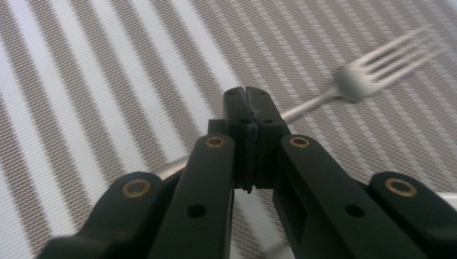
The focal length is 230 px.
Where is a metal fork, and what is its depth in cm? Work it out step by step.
Location: (371, 67)
Edge pixels: (351, 62), (368, 96)
Size in the image = √((368 − 351)² + (96 − 62)²) = 38 px
Physical size ≈ 2.3 cm
Distance from the camera = focal length × physical size ÷ size in the image = 230 × 2.3 ÷ 38 = 13.9 cm
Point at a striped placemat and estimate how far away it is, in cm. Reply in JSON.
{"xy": [98, 81], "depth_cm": 13.2}
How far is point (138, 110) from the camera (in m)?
0.129
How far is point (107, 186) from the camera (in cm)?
11.9
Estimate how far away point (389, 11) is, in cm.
15.2
